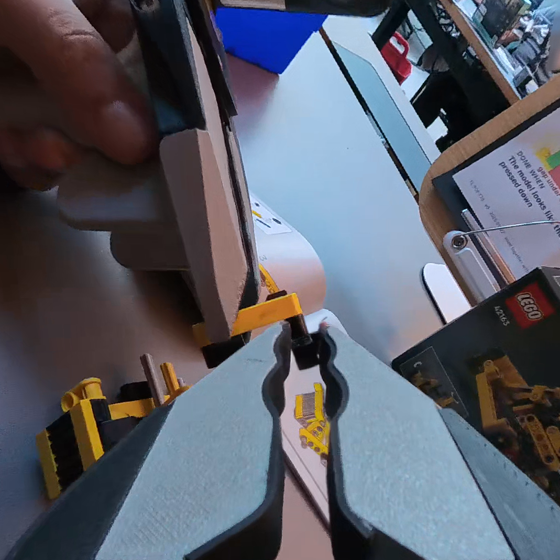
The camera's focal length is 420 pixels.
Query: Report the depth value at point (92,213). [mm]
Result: 153 millimeters
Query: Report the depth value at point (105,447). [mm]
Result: 131 millimeters
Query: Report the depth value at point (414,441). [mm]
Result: 80 millimeters
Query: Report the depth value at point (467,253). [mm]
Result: 314 millimeters
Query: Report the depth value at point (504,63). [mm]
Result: 1867 millimeters
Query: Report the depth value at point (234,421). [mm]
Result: 87 millimeters
